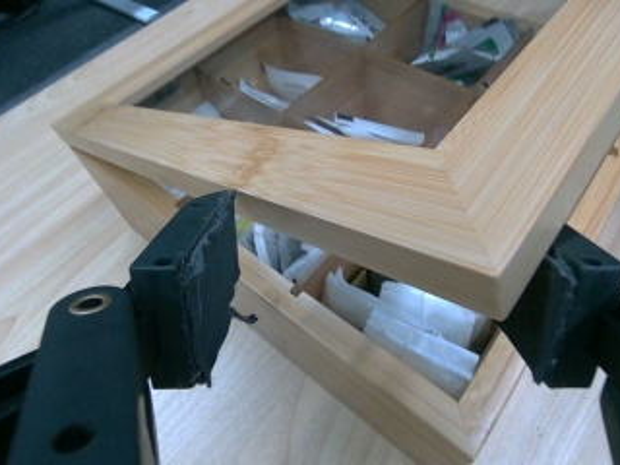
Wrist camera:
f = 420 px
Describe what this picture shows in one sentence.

A robot gripper with black fingers is at the corner of a partly open wooden box with a see-through lid, which has small packets sorted into compartments inside.

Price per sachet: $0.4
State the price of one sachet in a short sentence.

One sachet costs $0.4.

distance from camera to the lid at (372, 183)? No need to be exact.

91 mm.

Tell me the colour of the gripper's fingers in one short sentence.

The gripper's fingers are black.

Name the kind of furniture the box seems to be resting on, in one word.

Table

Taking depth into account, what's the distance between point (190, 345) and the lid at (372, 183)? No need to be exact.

49 mm.

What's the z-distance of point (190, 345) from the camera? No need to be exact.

78 mm.

